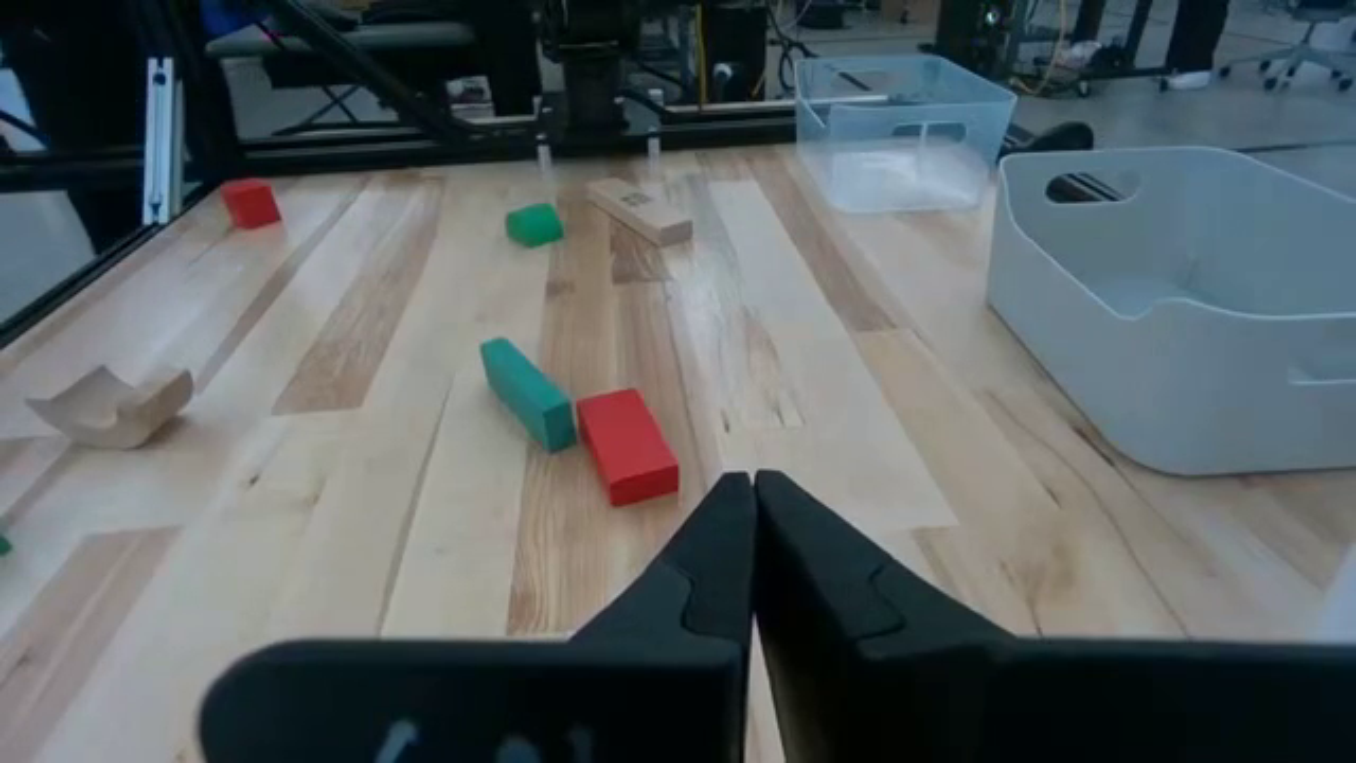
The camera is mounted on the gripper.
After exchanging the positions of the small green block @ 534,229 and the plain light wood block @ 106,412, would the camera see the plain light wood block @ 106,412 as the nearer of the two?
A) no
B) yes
A)

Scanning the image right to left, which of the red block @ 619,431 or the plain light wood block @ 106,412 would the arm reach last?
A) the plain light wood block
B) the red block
A)

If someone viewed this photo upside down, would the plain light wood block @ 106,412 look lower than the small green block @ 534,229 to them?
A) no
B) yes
A)

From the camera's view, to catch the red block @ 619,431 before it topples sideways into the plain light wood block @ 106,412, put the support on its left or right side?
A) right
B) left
B)

